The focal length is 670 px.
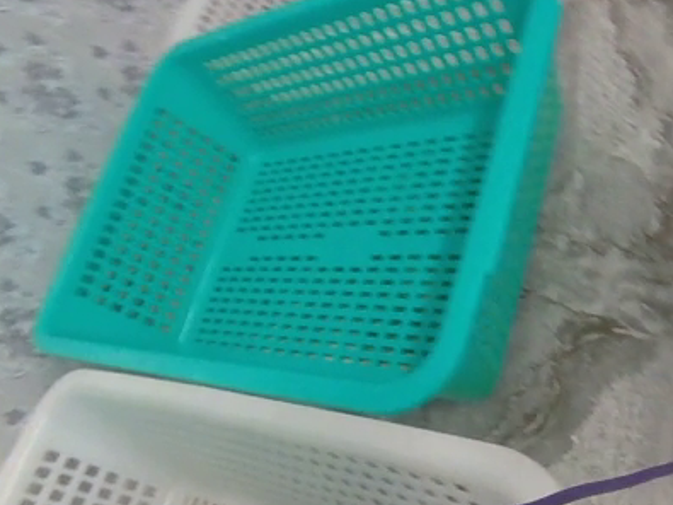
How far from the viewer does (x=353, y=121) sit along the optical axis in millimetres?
517

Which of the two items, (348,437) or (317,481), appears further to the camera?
(317,481)

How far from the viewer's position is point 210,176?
22.46 inches

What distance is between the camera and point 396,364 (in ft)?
1.29

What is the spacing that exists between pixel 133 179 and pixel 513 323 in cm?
31.8

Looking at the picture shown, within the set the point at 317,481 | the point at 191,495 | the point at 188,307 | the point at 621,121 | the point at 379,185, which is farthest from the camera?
the point at 188,307

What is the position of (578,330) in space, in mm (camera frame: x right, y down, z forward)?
(125, 40, 340)

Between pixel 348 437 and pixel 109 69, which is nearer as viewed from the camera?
pixel 348 437

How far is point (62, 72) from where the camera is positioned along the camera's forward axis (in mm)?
537

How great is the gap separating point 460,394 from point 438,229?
134mm

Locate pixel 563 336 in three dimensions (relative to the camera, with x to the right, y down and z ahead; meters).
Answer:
(0.118, 0.044, 0.343)

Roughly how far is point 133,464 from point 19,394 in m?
0.12

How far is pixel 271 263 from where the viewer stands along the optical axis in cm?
51.1

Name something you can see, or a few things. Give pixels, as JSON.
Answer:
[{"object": "purple cable", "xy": [600, 488]}]

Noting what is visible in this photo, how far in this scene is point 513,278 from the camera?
0.34 meters

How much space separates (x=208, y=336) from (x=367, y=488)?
0.25 m

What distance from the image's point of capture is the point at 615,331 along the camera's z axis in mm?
327

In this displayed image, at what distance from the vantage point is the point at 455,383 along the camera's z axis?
29.8 cm
